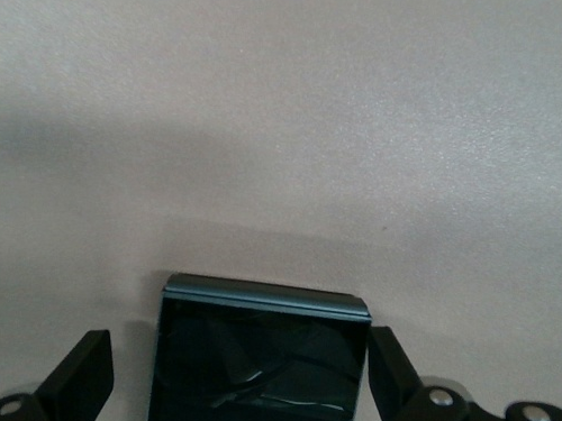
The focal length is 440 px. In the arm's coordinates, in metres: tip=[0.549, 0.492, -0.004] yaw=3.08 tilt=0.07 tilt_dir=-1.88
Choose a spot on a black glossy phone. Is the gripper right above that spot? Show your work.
Black glossy phone: pixel (255, 367)
Spot straight below the gripper: (240, 336)
Gap right in the image ≈ 0.006 m
Gap up in the image ≈ -0.001 m
Image right, in the arm's axes = (cos(yaw), sin(yaw)) = (cos(3.08), sin(3.08)) = (-0.998, 0.062)
Image up, in the arm's axes = (-sin(yaw), cos(yaw)) = (-0.062, -0.998)
Move = gap right * image right + gap up * image up = 0.006 * (-0.998, 0.062) + (-0.001) * (-0.062, -0.998) = (-0.006, 0.001) m
New position = tip + move = (0.549, 0.492) + (-0.006, 0.001) = (0.543, 0.493) m
Distance to move = sqrt((-0.006)^2 + 0.001^2) = 0.006 m
Lined up (within 0.02 m)? 0.006 < 0.02, so yes
